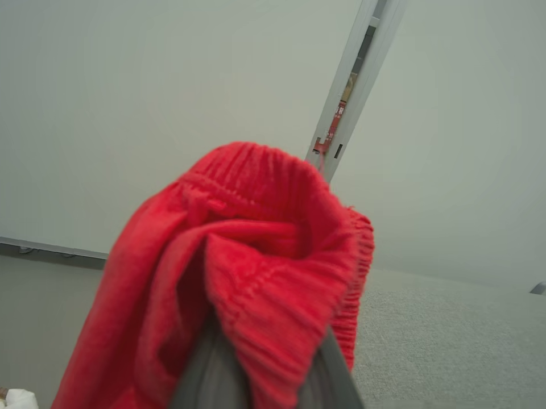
Input: Is it pixel (540, 271) or pixel (475, 231) that's closer to the camera? Reply in plain English.
Output: It looks like pixel (475, 231) is nearer.
Input: Pixel (482, 68) vs pixel (517, 266): is the first one nearer the camera? Write 1 for yes and 0 for no.
Output: 1
Input: nearer the camera? pixel (112, 17) or pixel (406, 255)
Reply in plain English.
Output: Pretty sure it's pixel (112, 17).
Input: Estimate the camera's range to pixel (493, 365). Report lengths in m. Reply in plain English.
Output: 0.347 metres, roughly.
Input: distance pixel (493, 365) and pixel (517, 266)
Report lengths in m. Reply in plain English.
Output: Roughly 0.814 metres in a straight line.
Input: Compute the norm of the vector from pixel (475, 231) to pixel (112, 17). Report lengths in m. Reply in plain English.
Output: About 1.053 metres, straight-line.
